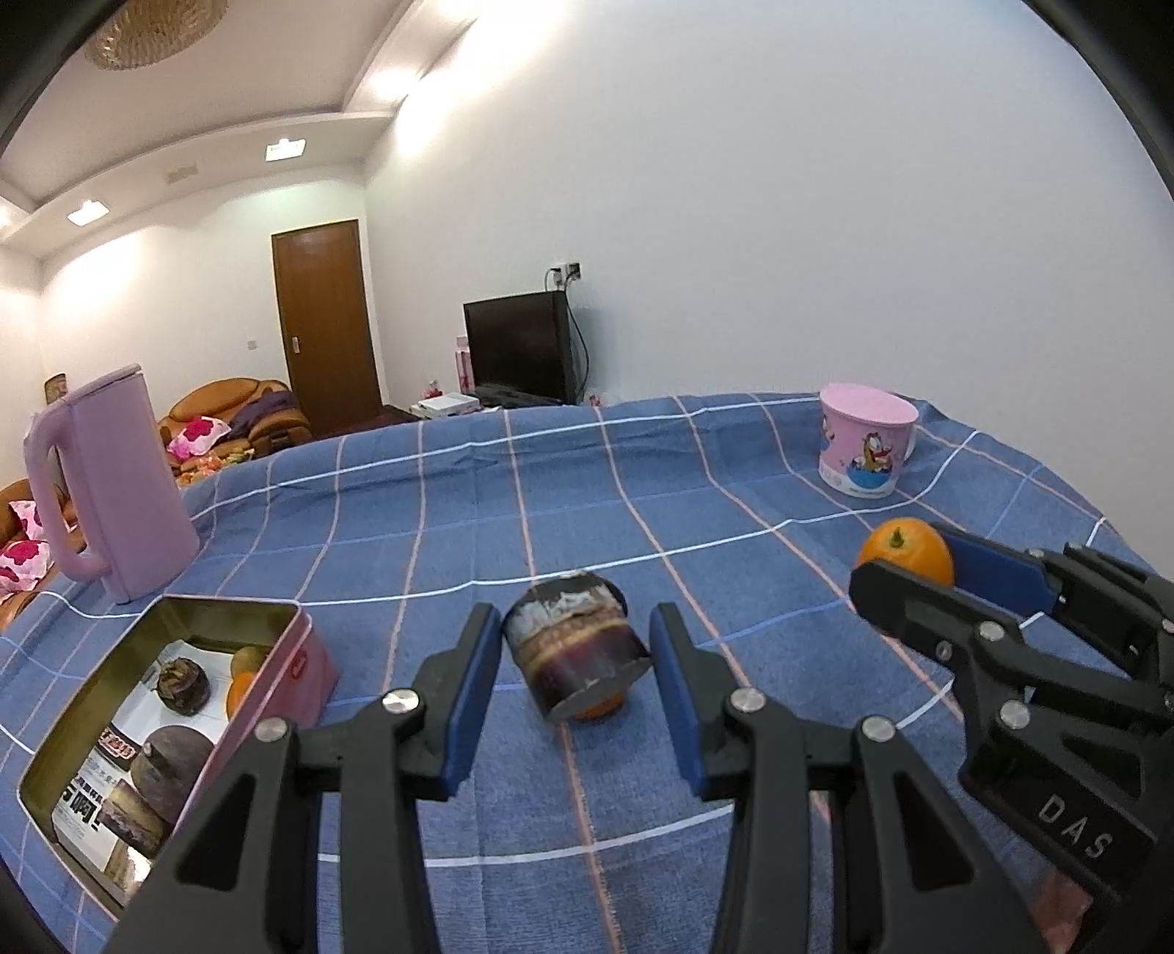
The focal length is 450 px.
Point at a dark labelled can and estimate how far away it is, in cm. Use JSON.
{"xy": [577, 650], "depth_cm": 10.5}
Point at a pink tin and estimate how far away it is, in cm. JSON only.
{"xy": [866, 442], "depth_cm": 33.2}
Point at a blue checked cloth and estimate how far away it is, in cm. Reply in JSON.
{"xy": [577, 842], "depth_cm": 13.3}
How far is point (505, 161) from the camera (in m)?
1.650
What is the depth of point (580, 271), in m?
1.574
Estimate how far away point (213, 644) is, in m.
0.224
